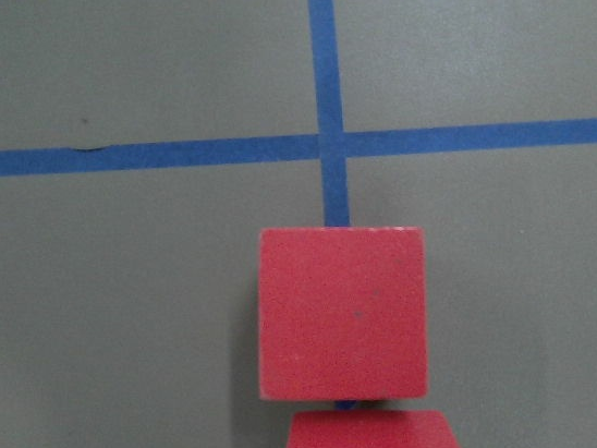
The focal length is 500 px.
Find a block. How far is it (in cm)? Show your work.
Position in the image: (343, 329)
Edges: (343, 228), (343, 399)
Span in the image = 399 - 228 = 171 px
Physical span: about 5.1 cm
Depth = focal length * physical span / span in the image = 500 * 5.1 / 171 = 14.9 cm
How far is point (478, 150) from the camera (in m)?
0.201
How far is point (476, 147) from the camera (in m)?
0.201
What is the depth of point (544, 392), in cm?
19.8
